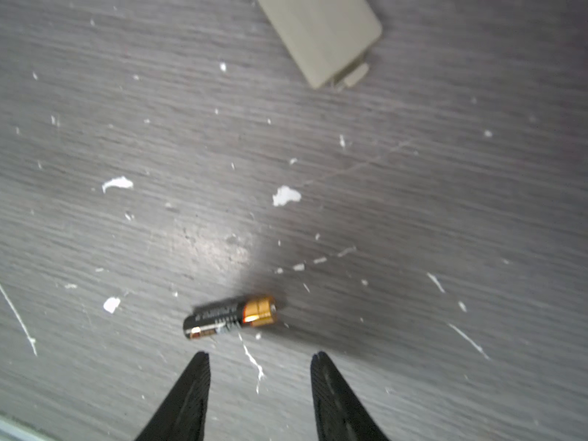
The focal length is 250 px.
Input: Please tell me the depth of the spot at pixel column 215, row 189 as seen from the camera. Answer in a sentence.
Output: The distance from the camera to the spot at pixel column 215, row 189 is 0.099 metres.
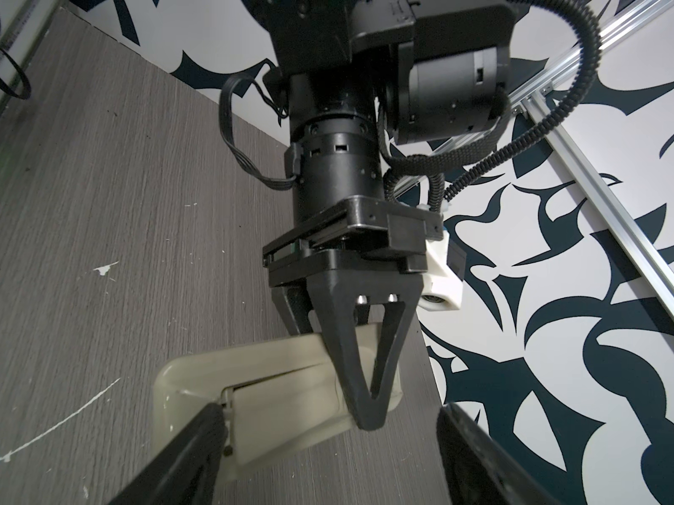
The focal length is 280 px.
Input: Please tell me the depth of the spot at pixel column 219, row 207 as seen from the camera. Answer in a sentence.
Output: The distance from the camera to the spot at pixel column 219, row 207 is 0.398 metres.
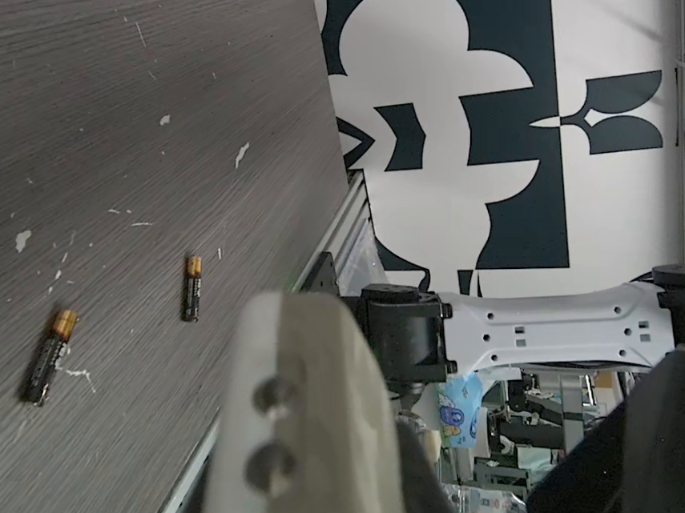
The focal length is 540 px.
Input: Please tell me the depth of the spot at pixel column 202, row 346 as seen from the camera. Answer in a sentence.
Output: The distance from the camera to the spot at pixel column 202, row 346 is 0.413 metres.
